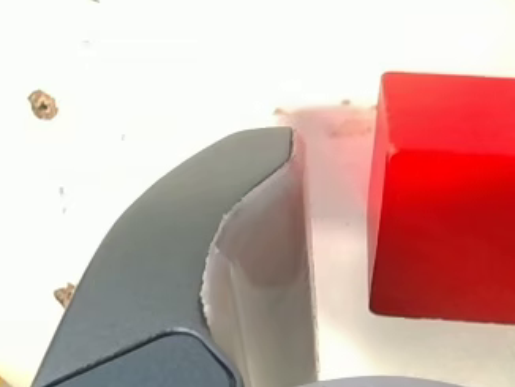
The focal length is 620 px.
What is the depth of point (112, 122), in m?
0.157
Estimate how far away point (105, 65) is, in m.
0.149
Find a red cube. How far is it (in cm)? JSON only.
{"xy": [487, 174], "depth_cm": 10.8}
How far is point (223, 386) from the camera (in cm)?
6.9
